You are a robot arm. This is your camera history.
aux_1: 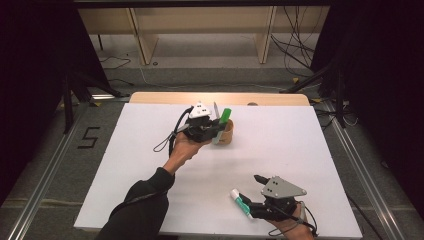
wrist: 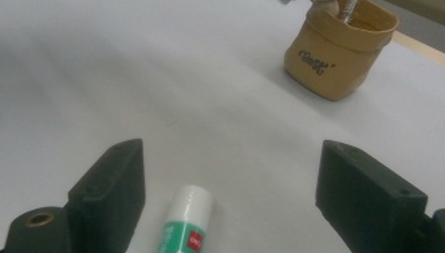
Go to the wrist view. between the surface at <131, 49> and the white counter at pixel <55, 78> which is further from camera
the surface at <131, 49>

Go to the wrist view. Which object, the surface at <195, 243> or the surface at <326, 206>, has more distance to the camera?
the surface at <195, 243>

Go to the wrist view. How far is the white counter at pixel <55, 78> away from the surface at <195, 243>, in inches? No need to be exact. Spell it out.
eight inches

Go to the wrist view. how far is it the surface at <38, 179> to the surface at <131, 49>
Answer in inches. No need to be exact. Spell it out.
seven inches

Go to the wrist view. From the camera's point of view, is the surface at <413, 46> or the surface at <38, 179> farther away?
the surface at <413, 46>

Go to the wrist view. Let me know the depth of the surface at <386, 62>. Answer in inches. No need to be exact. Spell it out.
fifteen inches

